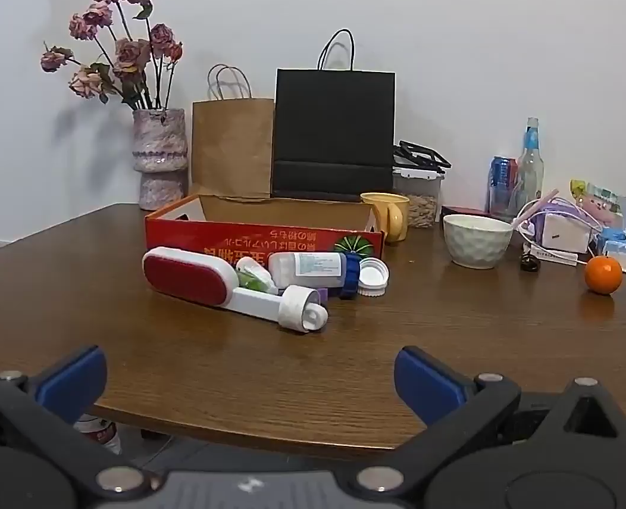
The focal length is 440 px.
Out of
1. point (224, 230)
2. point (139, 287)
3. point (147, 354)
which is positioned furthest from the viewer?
point (224, 230)

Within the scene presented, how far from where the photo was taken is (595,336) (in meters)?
0.450

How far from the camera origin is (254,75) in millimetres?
990

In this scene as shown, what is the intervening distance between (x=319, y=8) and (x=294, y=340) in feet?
2.721

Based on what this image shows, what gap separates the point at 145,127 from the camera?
926mm

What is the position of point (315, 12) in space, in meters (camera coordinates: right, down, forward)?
(0.021, -0.567, 0.933)

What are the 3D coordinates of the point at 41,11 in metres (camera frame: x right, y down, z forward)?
(-0.774, -0.721, 0.975)

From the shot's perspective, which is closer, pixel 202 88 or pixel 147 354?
pixel 147 354

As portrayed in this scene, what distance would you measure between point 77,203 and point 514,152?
1.176 m

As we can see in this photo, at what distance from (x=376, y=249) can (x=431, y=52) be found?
61.5 cm

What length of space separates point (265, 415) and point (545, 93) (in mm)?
1004

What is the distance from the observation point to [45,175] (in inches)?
44.00

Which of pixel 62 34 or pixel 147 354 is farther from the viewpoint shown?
pixel 62 34

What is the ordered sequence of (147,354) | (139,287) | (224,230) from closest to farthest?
(147,354) < (139,287) < (224,230)

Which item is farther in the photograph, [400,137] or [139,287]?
[400,137]

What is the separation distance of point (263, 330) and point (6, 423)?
0.386m

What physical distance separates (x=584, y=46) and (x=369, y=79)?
0.602 m

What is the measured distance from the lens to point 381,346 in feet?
1.397

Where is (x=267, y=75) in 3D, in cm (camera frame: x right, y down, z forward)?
(-10.0, -42.4, 98.7)

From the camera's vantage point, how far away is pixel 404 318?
49.3cm

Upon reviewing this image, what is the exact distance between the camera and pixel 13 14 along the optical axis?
3.214 feet

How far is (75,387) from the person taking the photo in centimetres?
9.9

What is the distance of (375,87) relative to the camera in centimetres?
87.0
